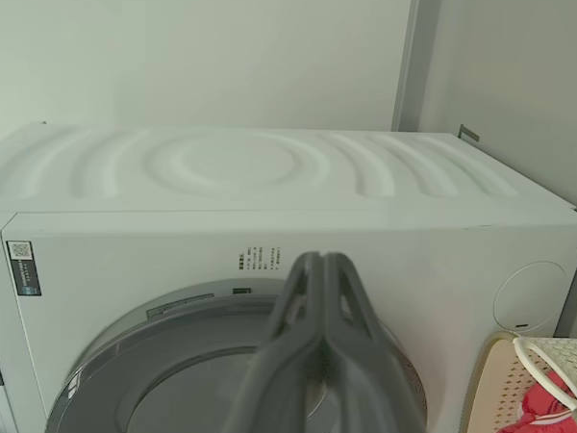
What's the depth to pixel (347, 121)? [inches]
Roughly 43.7 in.
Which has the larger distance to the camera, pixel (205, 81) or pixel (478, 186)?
Pixel (205, 81).
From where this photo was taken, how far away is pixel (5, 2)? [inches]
Roughly 39.1 in.
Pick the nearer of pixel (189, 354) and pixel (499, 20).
Pixel (189, 354).
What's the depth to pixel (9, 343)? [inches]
Roughly 22.0 in.
